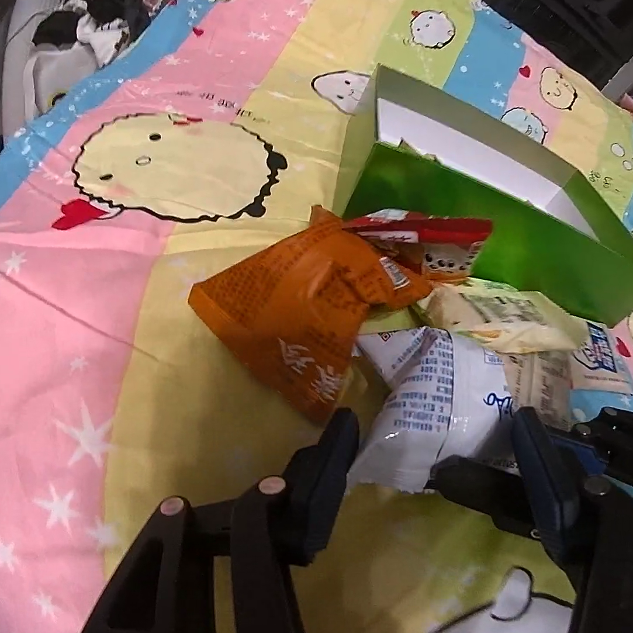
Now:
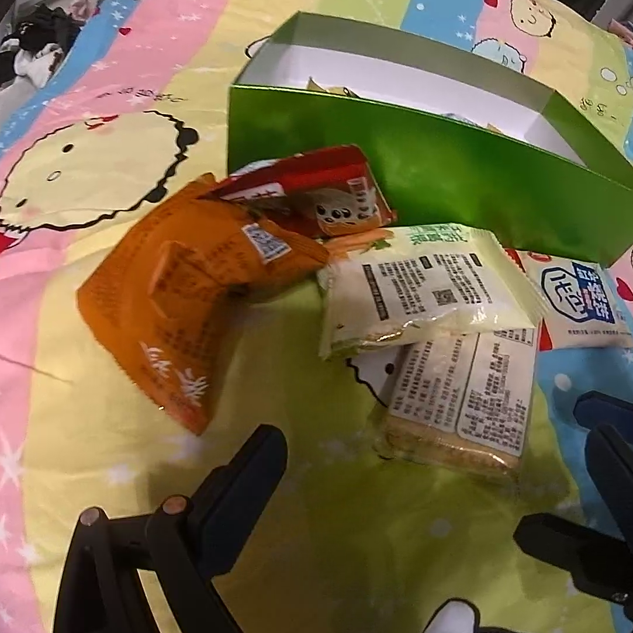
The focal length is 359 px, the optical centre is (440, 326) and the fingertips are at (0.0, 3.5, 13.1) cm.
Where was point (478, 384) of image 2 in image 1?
[535, 402]
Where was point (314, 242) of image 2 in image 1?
[423, 280]
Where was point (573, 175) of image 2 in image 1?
[590, 249]
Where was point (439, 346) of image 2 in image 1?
[508, 372]
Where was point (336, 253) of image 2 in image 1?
[433, 290]
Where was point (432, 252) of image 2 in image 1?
[501, 299]
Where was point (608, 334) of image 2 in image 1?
[612, 381]
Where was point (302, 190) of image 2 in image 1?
[430, 241]
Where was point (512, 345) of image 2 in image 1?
[554, 378]
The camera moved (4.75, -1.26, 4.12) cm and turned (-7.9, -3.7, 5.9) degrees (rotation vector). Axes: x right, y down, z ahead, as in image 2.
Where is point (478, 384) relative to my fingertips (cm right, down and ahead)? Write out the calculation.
Same point in image 1: (535, 402)
Lens distortion: small
Without the rotation = (535, 402) rotated by (7.9, 3.7, -5.9) degrees = (563, 341)
Shift in x = 563 - 478 = 85 px
Pixels from centre = 563 - 440 = 123 px
Depth = (focal length * move right - pixels from centre * move ahead) / shift = (359 * 4.75 - 123 * 4.12) / 85 = (1705.25 - 506.76) / 85 = 1198.49 / 85 = 14.1 cm
Right of the camera = (x - centre x) * depth / focal length = (478 - 440) * 14.1 / 359 = 1.5 cm
Down from the camera = (y - centre y) * depth / focal length = (384 - 326) * 14.1 / 359 = 2.3 cm
From the fingertips = (right, down, depth) - fingertips = (1.5, 2.3, 14.1) - (0.0, 3.5, 13.1) = (1.5, -1.2, 1.0) cm
Is that point where the fingertips would close? maybe
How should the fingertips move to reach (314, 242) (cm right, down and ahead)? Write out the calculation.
Same point in image 1: (423, 280)
Lens distortion: small
Without the rotation = (423, 280) rotated by (7.9, 3.7, -5.9) degrees = (439, 229)
Shift in x = 439 - 314 = 125 px
Pixels from centre = 439 - 440 = -1 px
Depth = (focal length * move right - pixels from centre * move ahead) / shift = (359 * 4.75 - (-1) * 4.12) / 125 = (1705.25 - (-4.12)) / 125 = 1709.37 / 125 = 13.7 cm
Right of the camera ~ -5.2 cm
Down from the camera ~ -3.4 cm
From the fingertips = (right, down, depth) - fingertips = (-5.2, -3.4, 13.7) - (0.0, 3.5, 13.1) = (-5.2, -6.9, 0.6) cm
Is that point where the fingertips would close? no
